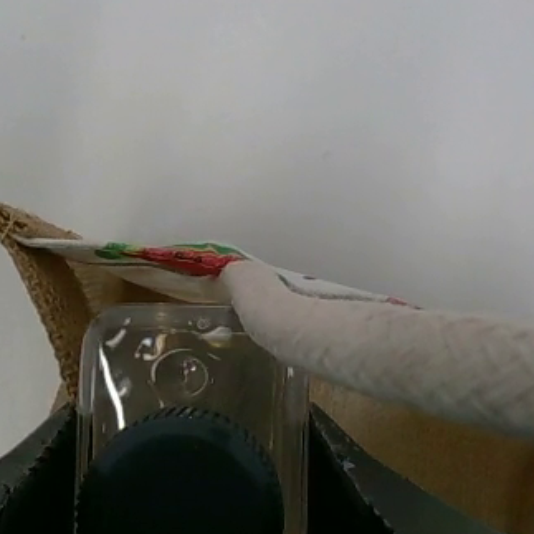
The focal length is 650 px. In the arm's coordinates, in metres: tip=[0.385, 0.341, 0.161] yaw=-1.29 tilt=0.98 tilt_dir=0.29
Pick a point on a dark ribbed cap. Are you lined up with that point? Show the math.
Dark ribbed cap: pixel (182, 516)
Going straight down, the gripper lands at: (192, 414)
Error right in the image ≈ -0.001 m
Error up in the image ≈ -0.014 m
Image right, in the arm's axes = (cos(yaw), sin(yaw)) = (cos(-1.29), sin(-1.29)) = (0.277, -0.961)
Image up, in the arm's axes = (-sin(yaw), cos(yaw)) = (0.961, 0.277)
Move = error right · image right + error up · image up = -0.001 · (0.277, -0.961) + (-0.014) · (0.961, 0.277) = (-0.014, -0.003) m
New position = tip + move = (0.385, 0.341) + (-0.014, -0.003) = (0.371, 0.338) m
Distance to move = √((-0.014)² + (-0.003)²) = 0.014 m
Lined up (within 0.02 m)? 0.014 < 0.02, so yes
